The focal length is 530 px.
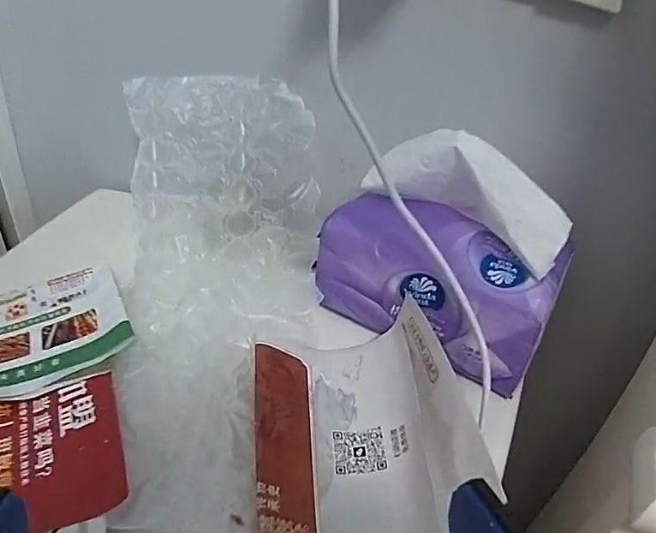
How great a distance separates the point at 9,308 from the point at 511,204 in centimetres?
30.7

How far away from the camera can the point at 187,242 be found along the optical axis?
1.155 ft

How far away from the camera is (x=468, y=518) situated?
0.10 m

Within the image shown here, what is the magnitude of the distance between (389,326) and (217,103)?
0.20m

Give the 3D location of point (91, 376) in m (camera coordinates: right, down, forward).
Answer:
(-0.123, 0.056, 0.252)

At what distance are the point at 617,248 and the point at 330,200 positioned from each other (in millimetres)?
213

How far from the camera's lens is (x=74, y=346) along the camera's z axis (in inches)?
10.77

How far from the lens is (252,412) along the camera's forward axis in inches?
9.84

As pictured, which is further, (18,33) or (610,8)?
(18,33)

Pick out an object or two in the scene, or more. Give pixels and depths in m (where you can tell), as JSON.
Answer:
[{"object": "red flyer", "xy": [11, 460], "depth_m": 0.211}, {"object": "red strip", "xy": [286, 446], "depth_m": 0.234}, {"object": "purple tissue pack", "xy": [372, 258], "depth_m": 0.288}, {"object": "green-edged food leaflet", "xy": [20, 340], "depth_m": 0.276}, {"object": "white charger cable", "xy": [370, 146]}]

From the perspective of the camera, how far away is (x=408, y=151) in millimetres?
290

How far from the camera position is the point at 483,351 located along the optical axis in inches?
10.08

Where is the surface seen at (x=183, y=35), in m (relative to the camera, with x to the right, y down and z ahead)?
(-0.099, -0.175, 0.356)

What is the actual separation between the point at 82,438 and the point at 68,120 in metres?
0.33

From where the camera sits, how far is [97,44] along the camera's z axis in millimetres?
379

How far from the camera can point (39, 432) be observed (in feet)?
0.73

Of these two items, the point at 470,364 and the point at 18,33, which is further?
the point at 18,33
